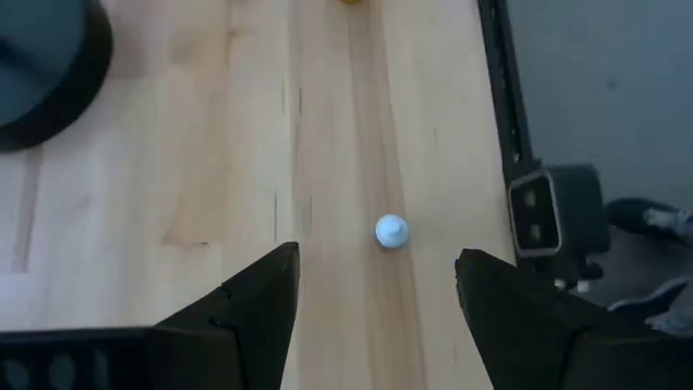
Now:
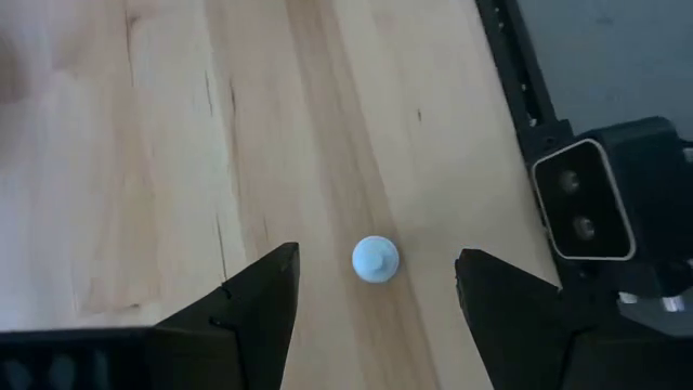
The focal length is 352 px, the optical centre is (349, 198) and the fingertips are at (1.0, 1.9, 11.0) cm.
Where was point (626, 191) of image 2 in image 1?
[561, 210]
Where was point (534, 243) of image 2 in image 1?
[503, 238]
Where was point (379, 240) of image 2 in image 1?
[396, 218]
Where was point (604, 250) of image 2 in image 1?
[544, 245]
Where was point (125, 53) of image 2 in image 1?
[223, 58]
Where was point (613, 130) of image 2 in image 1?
[560, 170]
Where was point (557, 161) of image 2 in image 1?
[523, 186]
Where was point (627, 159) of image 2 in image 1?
[565, 190]
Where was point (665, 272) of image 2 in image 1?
[581, 265]
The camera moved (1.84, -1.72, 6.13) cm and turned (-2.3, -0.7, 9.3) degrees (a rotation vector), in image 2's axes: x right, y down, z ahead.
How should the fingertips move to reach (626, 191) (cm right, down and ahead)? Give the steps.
In image 1: (561, 210)
Lens distortion: small
Corrected for the turn = (561, 210) rotated by (2.3, 0.7, -9.3) degrees = (565, 161)
Parallax in x = 565 − 626 = -61 px
Pixels from centre = 565 − 349 = 216 px
Depth = (focal length × move right − pixels from centre × move ahead) ÷ parallax = (352 × 1.84 − 216 × 6.13) ÷ (-61) = (647.68 − 1324.08) ÷ (-61) = -676.4 ÷ (-61) = 11.1 cm
Right of the camera = (x − centre x) × depth ÷ focal length = (626 − 349) × 11.1 ÷ 352 = 8.7 cm
Down from the camera = (y − centre y) × depth ÷ focal length = (191 − 198) × 11.1 ÷ 352 = -0.2 cm
From the fingertips = (right, down, depth) − fingertips = (8.7, -0.2, 11.1) − (1.0, 1.9, 11.0) = (7.7, -2.1, 0.1) cm
Between the fingers? no
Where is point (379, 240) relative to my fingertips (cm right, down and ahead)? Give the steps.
In image 1: (396, 218)
Lens distortion: small
Corrected for the turn = (396, 218) rotated by (2.3, 0.7, -9.3) degrees = (402, 196)
Parallax in y = 196 − 240 = -44 px
Pixels from centre = 196 − 198 = -2 px
Depth = (focal length × move down − pixels from centre × move ahead) ÷ parallax = (352 × (-1.72) − (-2) × 6.13) ÷ (-44) = (-605.44 − (-12.26)) ÷ (-44) = -593.18 ÷ (-44) = 13.5 cm
Right of the camera = (x − centre x) × depth ÷ focal length = (379 − 349) × 13.5 ÷ 352 = 1.2 cm
Down from the camera = (y − centre y) × depth ÷ focal length = (240 − 198) × 13.5 ÷ 352 = 1.6 cm
From the fingertips = (right, down, depth) − fingertips = (1.2, 1.6, 13.5) − (1.0, 1.9, 11.0) = (0.2, -0.3, 2.5) cm
Between the fingers? no
